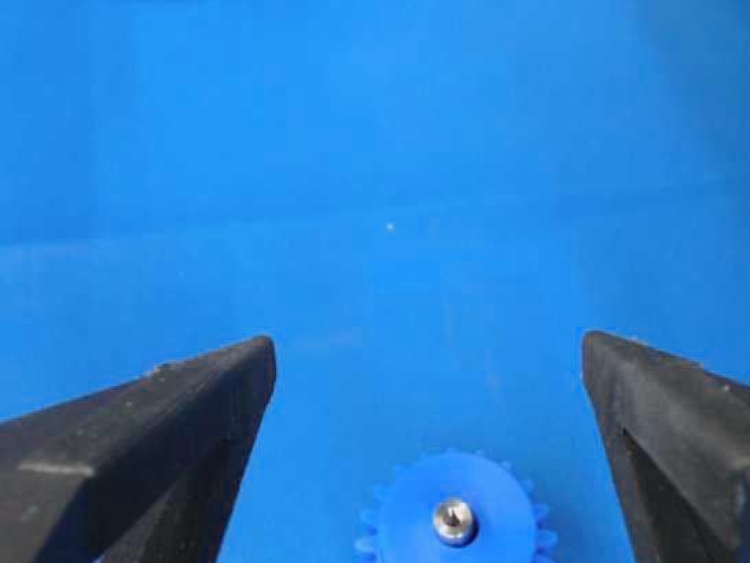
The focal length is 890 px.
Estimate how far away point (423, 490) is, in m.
0.28
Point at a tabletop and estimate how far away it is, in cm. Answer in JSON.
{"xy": [412, 153], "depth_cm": 41.4}
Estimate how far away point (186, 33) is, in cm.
46.2
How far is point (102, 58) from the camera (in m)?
0.45
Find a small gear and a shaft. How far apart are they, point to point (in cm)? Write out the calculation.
Small gear: pixel (453, 554), depth: about 26.7 cm
Shaft: pixel (453, 521), depth: about 27.0 cm
Offset in the image plane: about 0.9 cm
Depth offset = 27.0 - 26.7 = 0.3 cm
Straight-line distance = sqrt(offset in the image plane^2 + depth offset^2) = sqrt(0.9^2 + 0.3^2) = 0.9 cm
